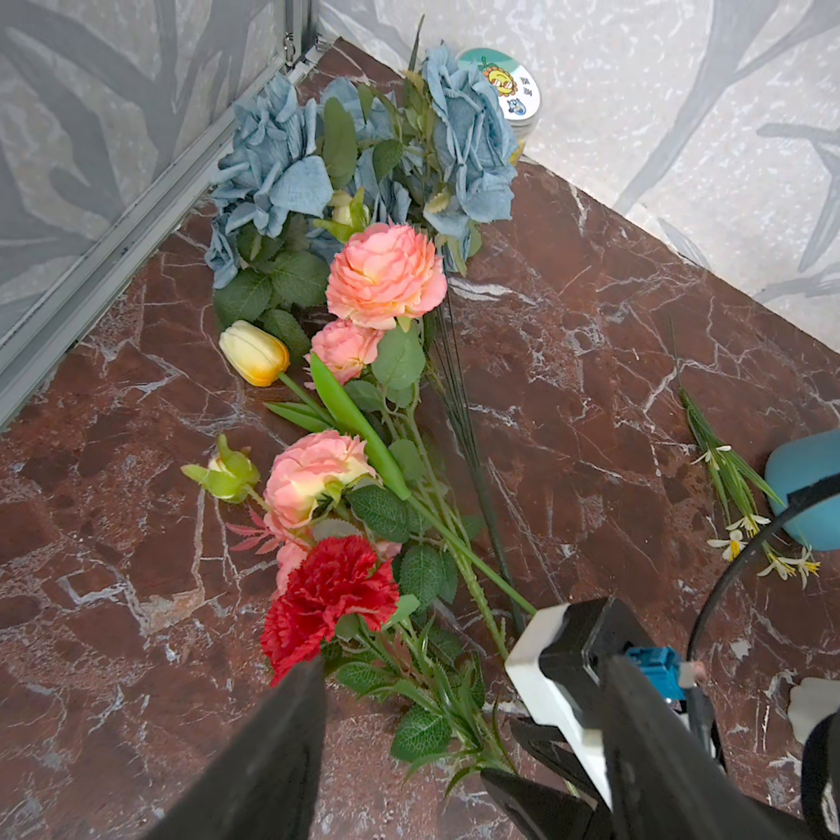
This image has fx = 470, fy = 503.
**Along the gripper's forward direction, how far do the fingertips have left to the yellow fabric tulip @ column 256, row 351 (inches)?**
9.2

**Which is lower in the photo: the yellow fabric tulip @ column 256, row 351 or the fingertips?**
the fingertips

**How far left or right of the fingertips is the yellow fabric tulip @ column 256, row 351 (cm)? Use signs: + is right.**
-13.6

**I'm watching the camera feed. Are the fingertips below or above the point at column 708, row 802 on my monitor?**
above

